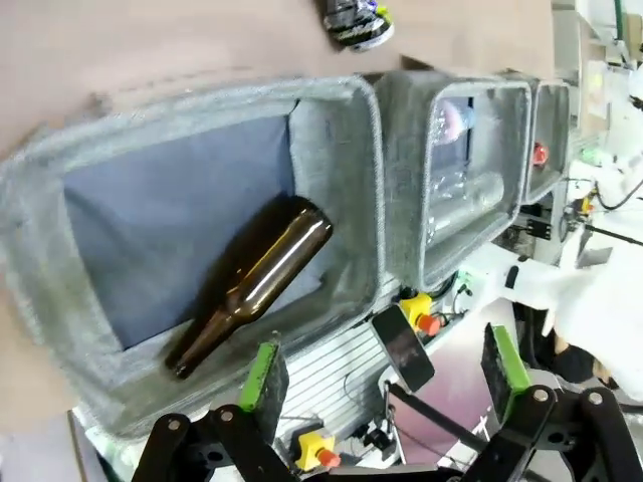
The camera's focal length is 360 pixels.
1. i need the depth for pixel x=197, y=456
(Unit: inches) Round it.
approx. 4 inches
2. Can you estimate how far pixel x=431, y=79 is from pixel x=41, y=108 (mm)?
approx. 341 millimeters
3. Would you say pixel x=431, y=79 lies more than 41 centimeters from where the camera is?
no
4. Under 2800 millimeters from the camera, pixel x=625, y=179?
yes
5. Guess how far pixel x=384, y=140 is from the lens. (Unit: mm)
approx. 340 millimeters
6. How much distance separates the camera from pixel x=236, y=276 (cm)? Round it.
approx. 31 centimeters
